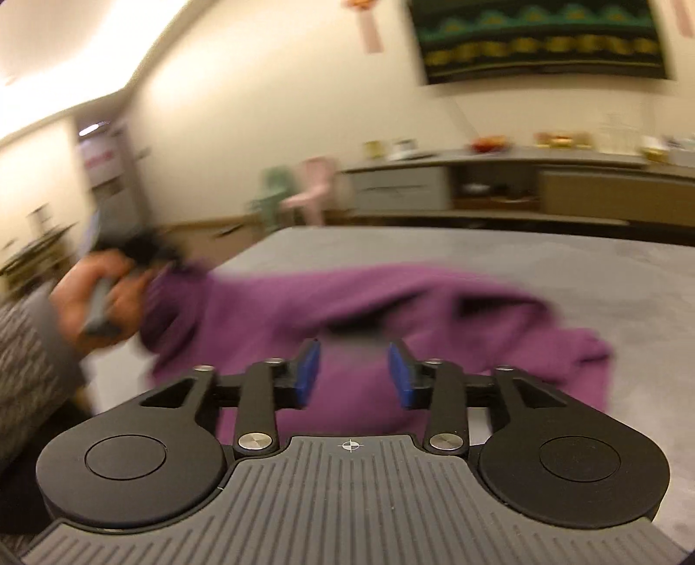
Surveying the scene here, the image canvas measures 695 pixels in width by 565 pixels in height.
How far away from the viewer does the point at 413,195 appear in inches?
65.47

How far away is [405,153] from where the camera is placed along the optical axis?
1729 millimetres

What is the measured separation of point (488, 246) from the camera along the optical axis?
0.432 m

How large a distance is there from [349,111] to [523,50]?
3.922 ft

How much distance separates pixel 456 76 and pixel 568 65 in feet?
1.995

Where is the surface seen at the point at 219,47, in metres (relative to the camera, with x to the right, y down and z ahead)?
(-1.173, -2.039, 2.084)

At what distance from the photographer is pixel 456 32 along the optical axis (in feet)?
3.992

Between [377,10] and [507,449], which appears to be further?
[377,10]

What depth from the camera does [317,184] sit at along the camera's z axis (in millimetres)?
2386

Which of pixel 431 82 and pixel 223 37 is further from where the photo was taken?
pixel 223 37

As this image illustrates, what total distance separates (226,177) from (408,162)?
2.152 meters

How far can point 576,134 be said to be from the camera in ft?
4.099

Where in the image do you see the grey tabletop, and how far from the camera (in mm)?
(607, 278), 290 mm

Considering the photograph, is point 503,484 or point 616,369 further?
point 616,369

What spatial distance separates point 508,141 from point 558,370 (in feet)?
5.523

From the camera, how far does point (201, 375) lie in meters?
0.082

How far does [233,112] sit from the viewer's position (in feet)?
8.026

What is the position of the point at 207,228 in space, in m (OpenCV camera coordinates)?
(-1.720, -0.625, 3.491)
